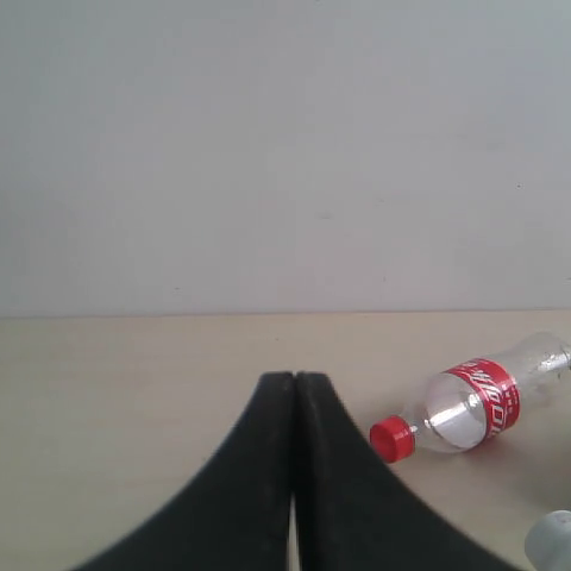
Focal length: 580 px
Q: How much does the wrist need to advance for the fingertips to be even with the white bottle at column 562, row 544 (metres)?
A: 0.145 m
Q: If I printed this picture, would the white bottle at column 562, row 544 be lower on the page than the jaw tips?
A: yes
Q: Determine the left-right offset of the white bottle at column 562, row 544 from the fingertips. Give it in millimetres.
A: 144 mm to the right
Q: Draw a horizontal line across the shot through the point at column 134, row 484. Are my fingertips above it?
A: yes
